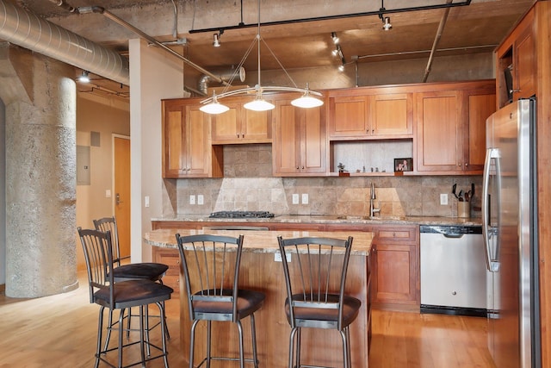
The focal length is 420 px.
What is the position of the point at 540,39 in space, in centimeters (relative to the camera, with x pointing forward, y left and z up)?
(235, -148, 81)

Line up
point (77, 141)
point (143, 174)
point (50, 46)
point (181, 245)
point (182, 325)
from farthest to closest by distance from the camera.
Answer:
1. point (77, 141)
2. point (143, 174)
3. point (50, 46)
4. point (182, 325)
5. point (181, 245)

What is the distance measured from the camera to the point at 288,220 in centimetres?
467

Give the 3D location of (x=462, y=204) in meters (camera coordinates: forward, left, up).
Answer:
(4.64, -2.06, -0.23)

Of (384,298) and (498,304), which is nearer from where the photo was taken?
(498,304)

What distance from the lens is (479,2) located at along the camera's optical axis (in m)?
3.87

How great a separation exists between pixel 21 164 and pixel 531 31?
5.14 m

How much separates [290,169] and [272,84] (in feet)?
6.47

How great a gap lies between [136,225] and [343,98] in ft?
9.01

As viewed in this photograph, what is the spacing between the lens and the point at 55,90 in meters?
5.08

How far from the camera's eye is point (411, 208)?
16.3ft

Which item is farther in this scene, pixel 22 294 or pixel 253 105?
pixel 22 294

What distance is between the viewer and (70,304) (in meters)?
4.68

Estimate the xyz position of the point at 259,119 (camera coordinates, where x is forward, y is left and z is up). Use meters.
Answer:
(5.08, 0.19, 0.78)

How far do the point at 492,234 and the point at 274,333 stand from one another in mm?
1608

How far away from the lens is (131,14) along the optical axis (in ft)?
15.6

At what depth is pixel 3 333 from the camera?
3.80 meters

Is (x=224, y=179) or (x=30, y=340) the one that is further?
(x=224, y=179)

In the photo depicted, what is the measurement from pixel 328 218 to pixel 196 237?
8.36 ft

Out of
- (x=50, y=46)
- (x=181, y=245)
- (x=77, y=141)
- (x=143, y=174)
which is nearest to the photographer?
(x=181, y=245)

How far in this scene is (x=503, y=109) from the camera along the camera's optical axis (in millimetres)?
2740

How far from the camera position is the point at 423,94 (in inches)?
180

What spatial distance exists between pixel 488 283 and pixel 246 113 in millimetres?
3214
